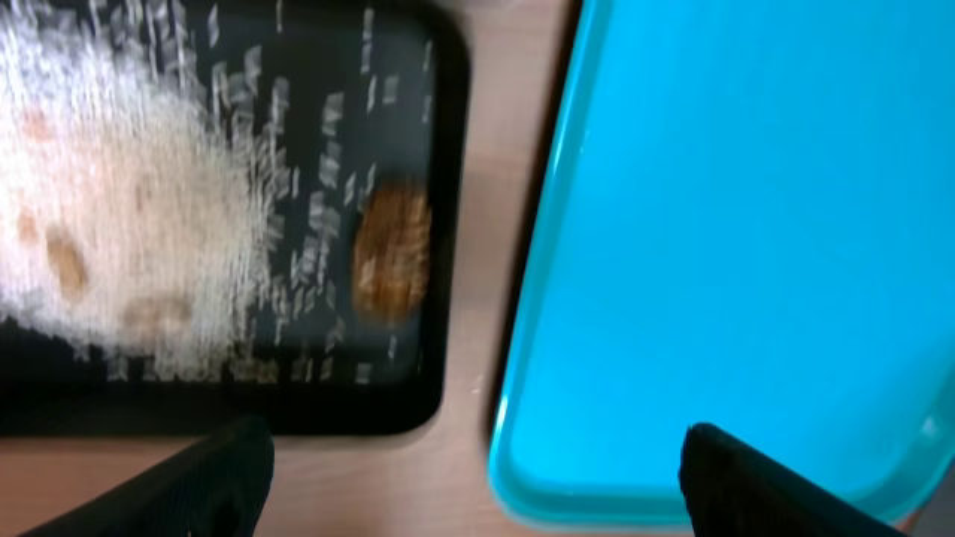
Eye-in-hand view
Counting only the direction the gripper points, the brown food scrap near (390, 255) is ahead of the jaw tips by 11.8 cm.
The left/right gap between the gripper fingers and the black tray near (369, 394) measures 5.5 cm to the left.
The forward offset of the black tray near (369, 394) from the gripper's fingertips along the gripper's axis is 12.2 cm.
The forward distance from the fingertips along the tool axis to the teal tray near (737, 303) is 15.9 cm.
The off-center distance of the teal tray near (737, 303) from the gripper centerline is 14.2 cm to the right.
Relative to my fingers, the brown food scrap near (390, 255) is on my left.
